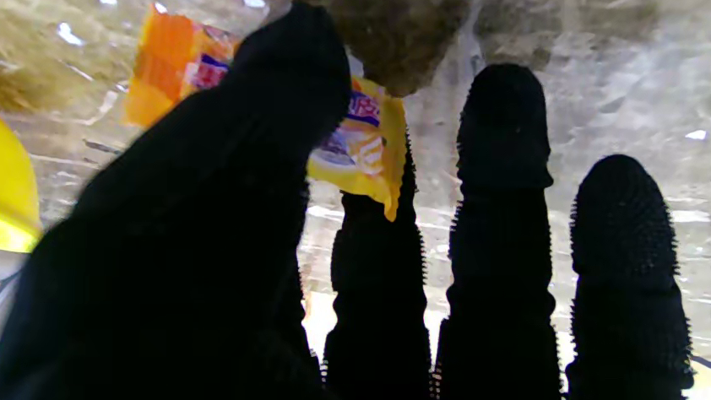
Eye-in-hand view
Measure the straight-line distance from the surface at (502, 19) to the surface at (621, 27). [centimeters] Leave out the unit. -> 2.3
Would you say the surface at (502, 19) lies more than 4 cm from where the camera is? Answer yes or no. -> yes
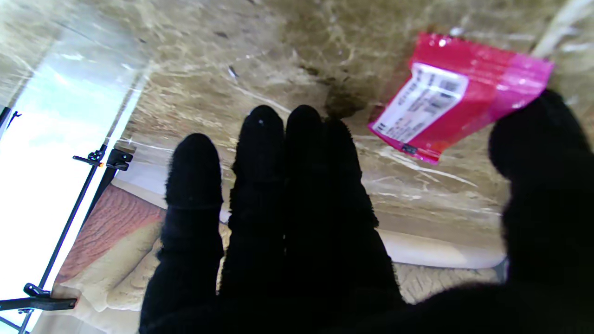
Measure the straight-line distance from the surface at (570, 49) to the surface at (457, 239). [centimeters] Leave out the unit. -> 38.5
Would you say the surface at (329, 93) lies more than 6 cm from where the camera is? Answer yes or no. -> yes
